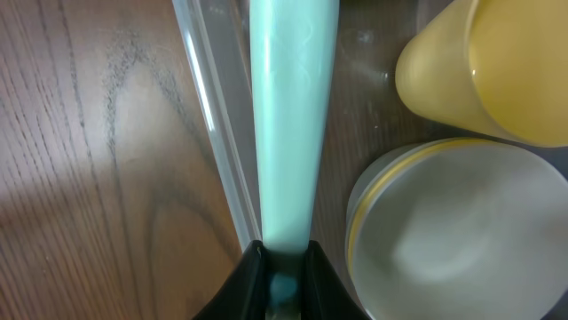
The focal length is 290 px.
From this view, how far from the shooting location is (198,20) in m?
0.185

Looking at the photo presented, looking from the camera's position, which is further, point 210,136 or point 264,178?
point 210,136

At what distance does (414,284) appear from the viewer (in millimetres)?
193

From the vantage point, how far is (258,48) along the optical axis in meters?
0.068

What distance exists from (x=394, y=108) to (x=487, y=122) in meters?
0.091

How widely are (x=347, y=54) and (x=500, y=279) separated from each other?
0.166 metres

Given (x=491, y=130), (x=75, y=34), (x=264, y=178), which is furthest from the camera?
(x=75, y=34)

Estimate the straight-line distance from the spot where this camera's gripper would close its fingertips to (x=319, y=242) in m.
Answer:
0.130

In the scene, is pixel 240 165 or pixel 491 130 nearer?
pixel 491 130

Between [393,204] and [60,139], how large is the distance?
0.781 feet

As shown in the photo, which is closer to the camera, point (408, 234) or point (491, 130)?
point (491, 130)

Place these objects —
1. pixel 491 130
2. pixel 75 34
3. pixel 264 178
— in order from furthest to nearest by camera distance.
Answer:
pixel 75 34
pixel 491 130
pixel 264 178

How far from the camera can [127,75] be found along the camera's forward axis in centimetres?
19.0

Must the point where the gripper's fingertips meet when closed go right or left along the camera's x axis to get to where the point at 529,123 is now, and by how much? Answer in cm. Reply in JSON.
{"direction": "right", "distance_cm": 9.6}

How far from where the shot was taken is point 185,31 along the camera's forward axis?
18.6 cm

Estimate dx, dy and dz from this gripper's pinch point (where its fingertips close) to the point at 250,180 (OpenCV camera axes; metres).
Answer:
(-0.022, -0.020, 0.112)

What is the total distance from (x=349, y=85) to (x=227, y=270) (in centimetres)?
16.3

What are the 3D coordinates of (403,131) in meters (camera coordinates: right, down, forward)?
(0.086, -0.020, 0.202)

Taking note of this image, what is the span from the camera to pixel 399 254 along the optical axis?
0.201 meters

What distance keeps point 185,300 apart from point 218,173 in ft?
0.349

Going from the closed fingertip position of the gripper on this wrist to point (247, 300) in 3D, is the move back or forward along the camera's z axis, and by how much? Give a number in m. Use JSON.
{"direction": "back", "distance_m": 0.037}

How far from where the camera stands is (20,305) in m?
0.221

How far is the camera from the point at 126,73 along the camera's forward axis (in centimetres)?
19.0

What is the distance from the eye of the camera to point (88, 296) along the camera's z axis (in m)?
0.222

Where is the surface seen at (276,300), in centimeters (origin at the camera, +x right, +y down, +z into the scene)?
(-0.1, 4.3, 8.6)

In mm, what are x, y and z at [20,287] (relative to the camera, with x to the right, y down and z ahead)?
(-199, 98, 218)
